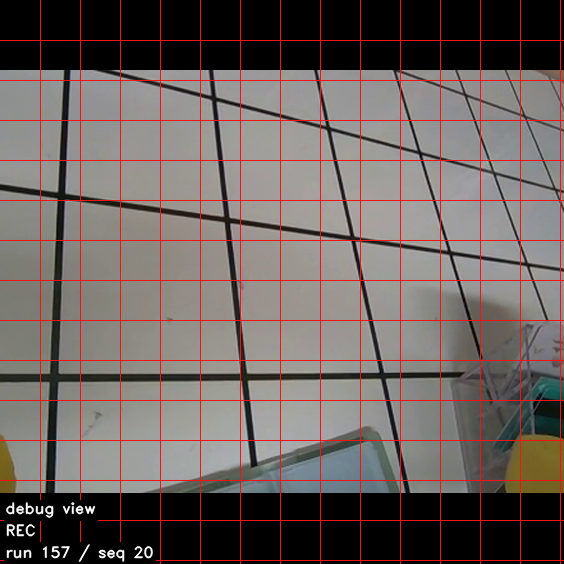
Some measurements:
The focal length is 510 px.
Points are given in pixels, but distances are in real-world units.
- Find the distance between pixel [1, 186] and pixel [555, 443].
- Somewhere around 26.4 centimeters.
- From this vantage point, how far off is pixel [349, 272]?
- About 35.2 centimeters.
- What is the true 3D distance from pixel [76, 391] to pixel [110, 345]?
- Around 2.8 centimeters.
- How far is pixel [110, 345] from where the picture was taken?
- Approximately 24.9 centimeters.
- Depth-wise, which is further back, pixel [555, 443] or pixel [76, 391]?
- I think pixel [76, 391].
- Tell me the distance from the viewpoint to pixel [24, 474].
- Around 20.9 centimeters.
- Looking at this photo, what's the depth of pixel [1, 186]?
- About 25.2 centimeters.
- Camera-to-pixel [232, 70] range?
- Maybe 37.5 centimeters.
